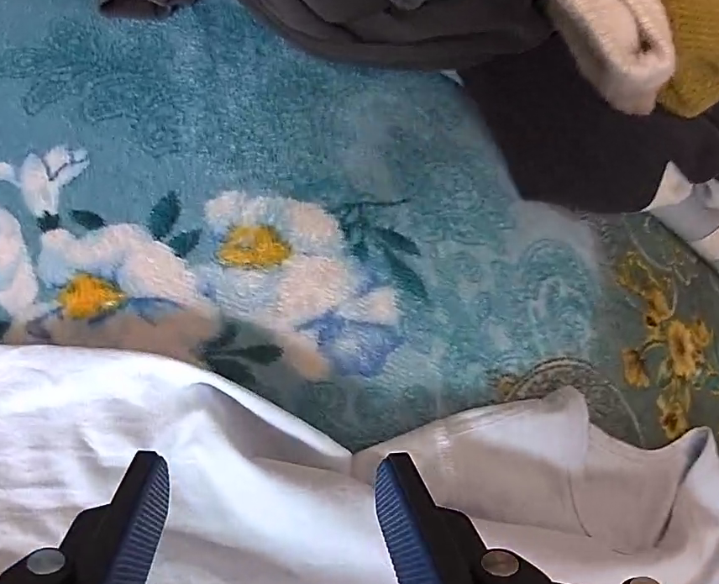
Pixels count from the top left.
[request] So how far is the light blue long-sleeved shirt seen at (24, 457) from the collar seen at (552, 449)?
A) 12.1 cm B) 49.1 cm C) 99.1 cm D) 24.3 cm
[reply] D)
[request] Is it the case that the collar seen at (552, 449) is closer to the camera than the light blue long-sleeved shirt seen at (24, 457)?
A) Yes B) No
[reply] B)
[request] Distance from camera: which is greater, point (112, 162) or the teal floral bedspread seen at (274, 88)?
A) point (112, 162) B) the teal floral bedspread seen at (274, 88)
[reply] B)
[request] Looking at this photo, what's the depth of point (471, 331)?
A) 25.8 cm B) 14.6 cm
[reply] A)
